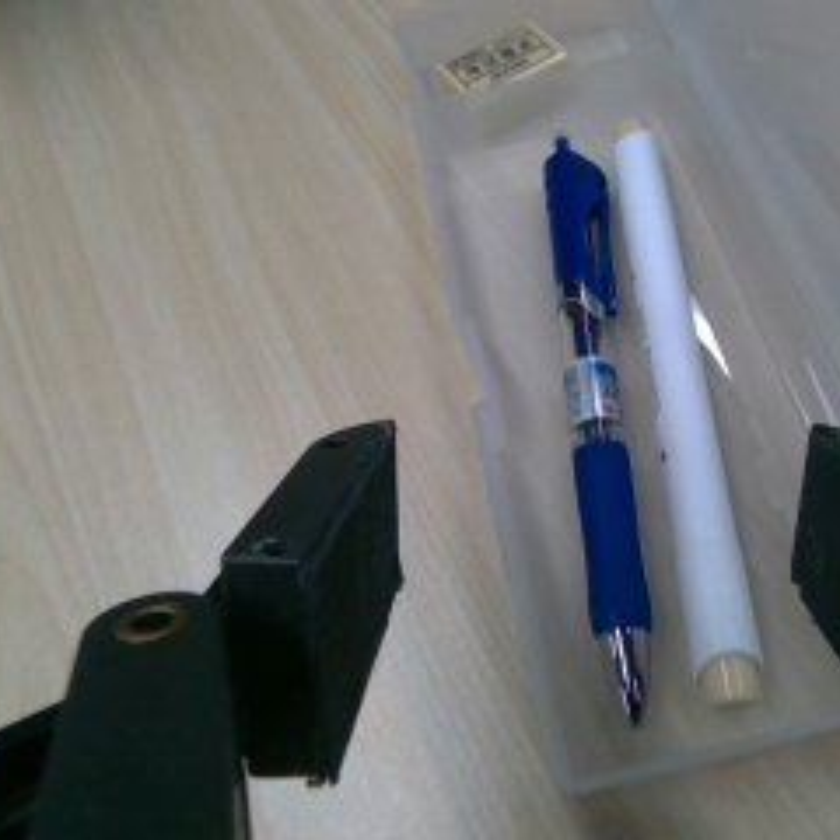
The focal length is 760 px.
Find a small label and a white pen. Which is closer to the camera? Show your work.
Small label: pixel (502, 57), depth ≈ 21.7 cm
White pen: pixel (677, 397), depth ≈ 15.9 cm
Comparison: 15.9 < 21.7
Closer: white pen
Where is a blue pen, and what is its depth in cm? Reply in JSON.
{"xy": [589, 411], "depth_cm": 16.0}
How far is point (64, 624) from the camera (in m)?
0.163
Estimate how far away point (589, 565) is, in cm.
14.8
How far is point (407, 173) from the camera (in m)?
0.219
